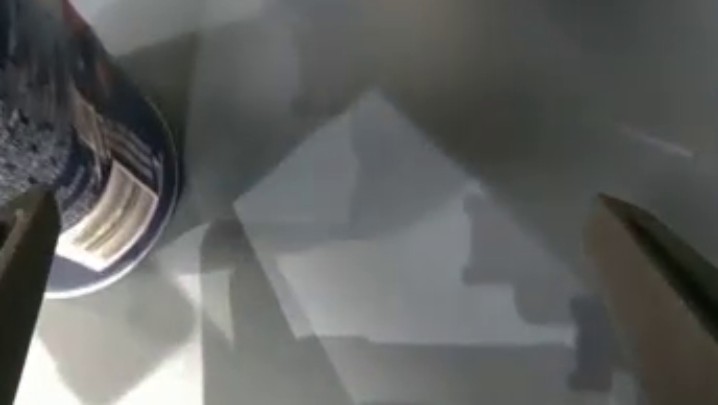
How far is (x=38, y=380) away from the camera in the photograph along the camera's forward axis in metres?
0.191

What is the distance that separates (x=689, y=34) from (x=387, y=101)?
9.2 cm

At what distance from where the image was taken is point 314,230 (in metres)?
0.203

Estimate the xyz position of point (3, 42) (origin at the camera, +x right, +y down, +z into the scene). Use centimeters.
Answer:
(-5.4, -2.4, 9.9)

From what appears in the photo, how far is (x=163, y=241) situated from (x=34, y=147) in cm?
9.2

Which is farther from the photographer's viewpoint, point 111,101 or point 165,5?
point 165,5

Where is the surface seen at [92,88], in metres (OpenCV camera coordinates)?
(-0.057, -0.024, 0.141)

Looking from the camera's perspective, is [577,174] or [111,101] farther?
[577,174]

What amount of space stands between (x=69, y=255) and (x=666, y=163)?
0.167 m

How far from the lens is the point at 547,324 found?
0.640 feet

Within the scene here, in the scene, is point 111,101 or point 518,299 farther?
point 518,299

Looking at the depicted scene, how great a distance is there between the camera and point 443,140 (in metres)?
0.211

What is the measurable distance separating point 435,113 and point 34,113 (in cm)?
13.0

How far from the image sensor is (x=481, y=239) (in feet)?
0.663

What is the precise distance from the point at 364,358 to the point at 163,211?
0.071 metres

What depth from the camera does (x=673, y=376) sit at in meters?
0.100

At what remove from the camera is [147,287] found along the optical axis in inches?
7.80

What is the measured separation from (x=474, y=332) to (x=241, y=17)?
12.4cm

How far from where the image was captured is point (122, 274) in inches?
7.60

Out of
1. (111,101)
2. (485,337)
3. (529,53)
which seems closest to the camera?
(111,101)

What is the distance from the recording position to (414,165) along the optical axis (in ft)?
0.686

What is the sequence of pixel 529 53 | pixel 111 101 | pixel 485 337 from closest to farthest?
1. pixel 111 101
2. pixel 485 337
3. pixel 529 53

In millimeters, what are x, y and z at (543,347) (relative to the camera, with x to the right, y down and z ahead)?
(50, 40, 193)
